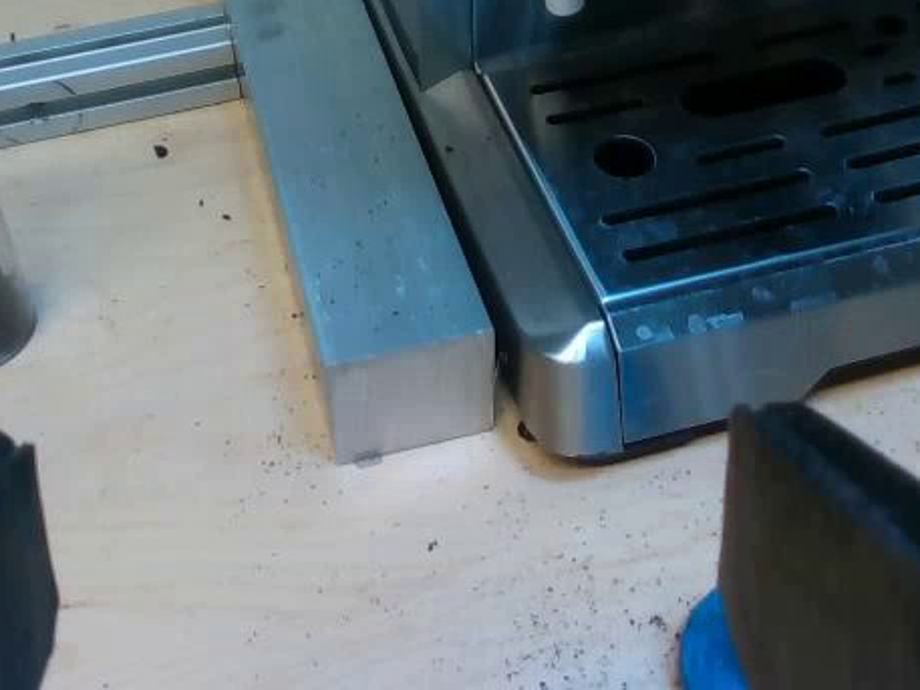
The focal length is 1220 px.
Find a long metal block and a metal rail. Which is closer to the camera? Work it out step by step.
Long metal block: pixel (337, 188), depth ≈ 39.2 cm
Metal rail: pixel (75, 71), depth ≈ 47.8 cm
Depths: 39.2 < 47.8
Answer: long metal block
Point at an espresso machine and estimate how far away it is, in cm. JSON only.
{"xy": [699, 7], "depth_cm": 43.1}
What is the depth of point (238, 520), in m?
0.369
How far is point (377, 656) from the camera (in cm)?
33.8
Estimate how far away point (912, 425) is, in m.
0.375
